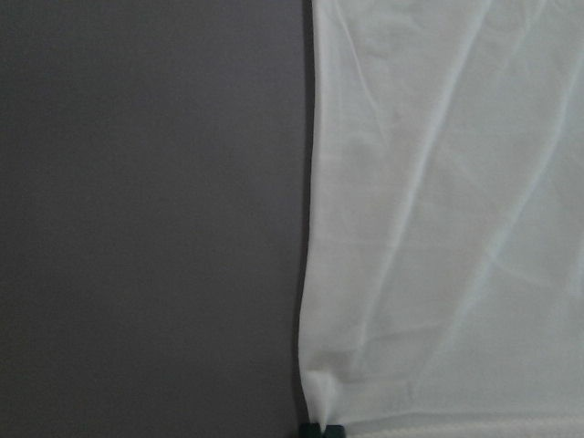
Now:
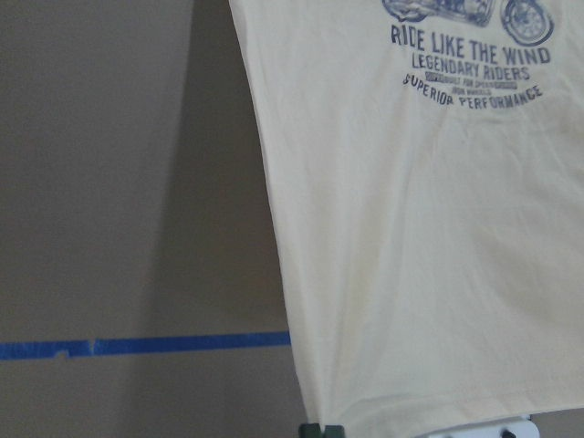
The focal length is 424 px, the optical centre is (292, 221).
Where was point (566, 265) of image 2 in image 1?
out of view
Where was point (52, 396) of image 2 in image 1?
out of view
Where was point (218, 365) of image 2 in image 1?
out of view
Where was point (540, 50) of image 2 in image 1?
out of view
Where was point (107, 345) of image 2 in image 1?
out of view
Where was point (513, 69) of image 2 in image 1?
out of view
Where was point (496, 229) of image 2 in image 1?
out of view
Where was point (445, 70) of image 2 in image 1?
out of view
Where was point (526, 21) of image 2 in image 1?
out of view
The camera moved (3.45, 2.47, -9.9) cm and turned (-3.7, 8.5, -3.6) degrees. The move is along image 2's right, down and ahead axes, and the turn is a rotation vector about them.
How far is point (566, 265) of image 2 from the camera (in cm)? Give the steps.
Same point in image 1: out of view, so can't triangulate
Depth by eye ≈ 31.7 cm
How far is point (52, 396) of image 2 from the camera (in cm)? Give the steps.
Same point in image 1: out of view, so can't triangulate
Depth by eye ≈ 23.1 cm
